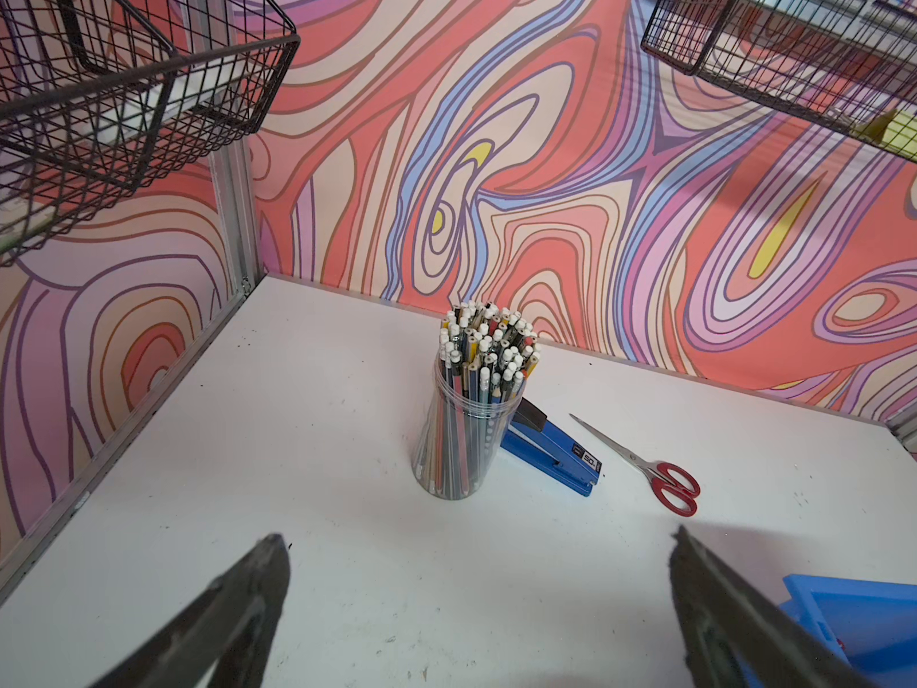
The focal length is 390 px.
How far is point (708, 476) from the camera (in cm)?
52.3
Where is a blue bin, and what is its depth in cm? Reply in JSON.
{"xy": [890, 626], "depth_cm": 34.8}
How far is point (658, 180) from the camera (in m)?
0.510
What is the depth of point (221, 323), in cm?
52.2
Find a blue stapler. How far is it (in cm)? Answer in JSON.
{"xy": [535, 440], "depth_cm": 44.2}
